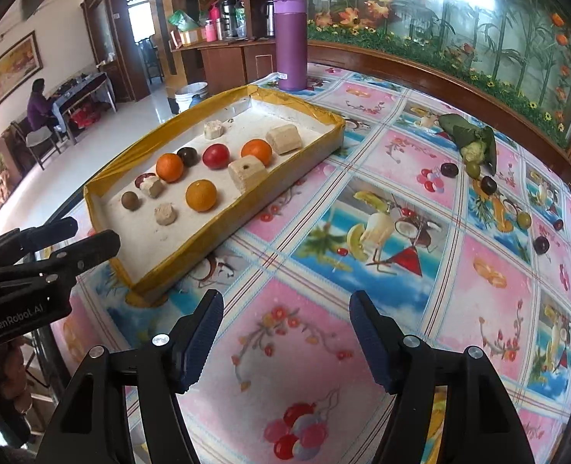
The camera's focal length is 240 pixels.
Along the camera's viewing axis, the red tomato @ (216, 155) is 0.26 m out.
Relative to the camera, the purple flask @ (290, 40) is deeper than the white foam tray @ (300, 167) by 0.11 m.
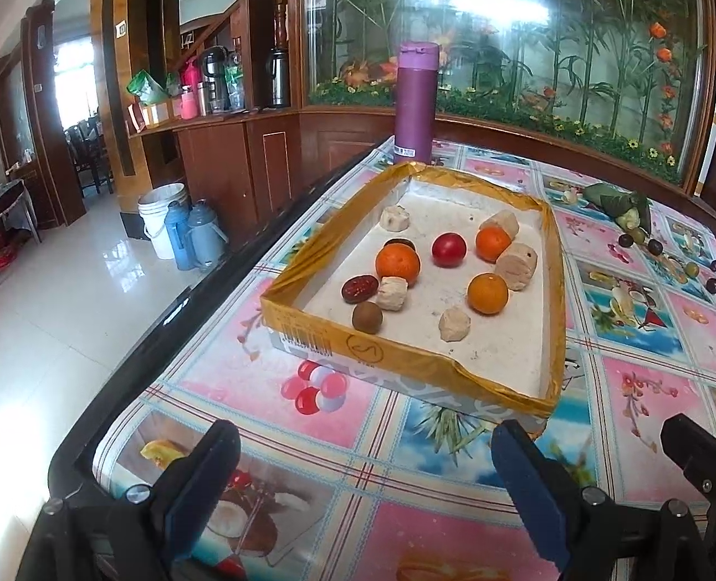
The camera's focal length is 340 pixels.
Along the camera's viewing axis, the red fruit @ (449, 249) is 0.29 m out.
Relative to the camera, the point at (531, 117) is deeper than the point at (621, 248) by 0.76 m.
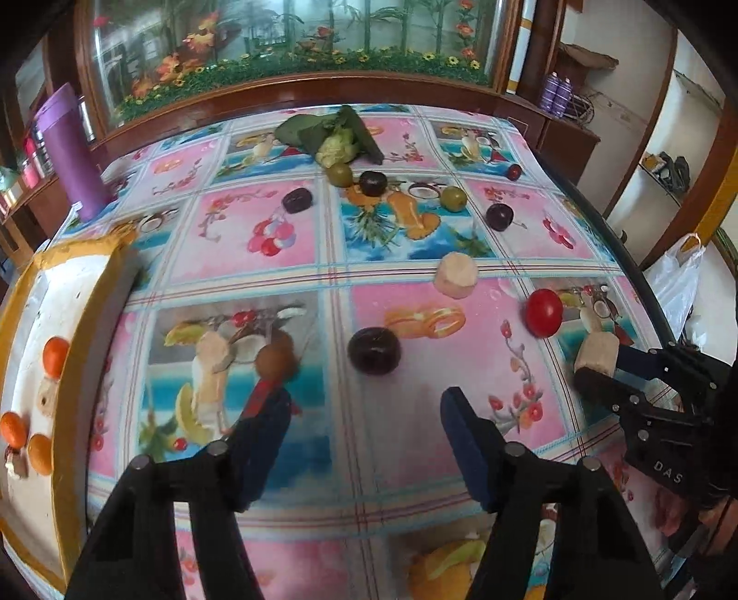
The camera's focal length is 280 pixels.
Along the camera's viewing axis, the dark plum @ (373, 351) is 0.14 m out.
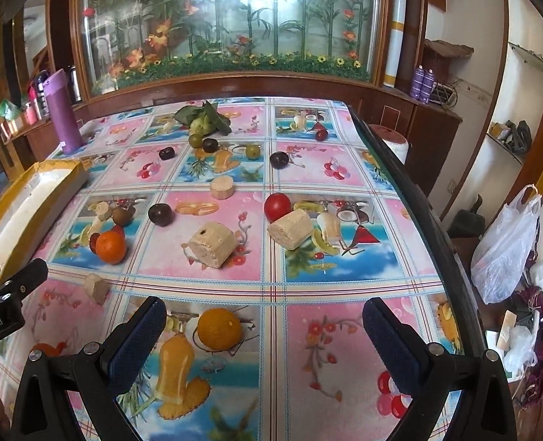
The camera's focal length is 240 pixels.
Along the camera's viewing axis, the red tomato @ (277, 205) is 0.24 m out.
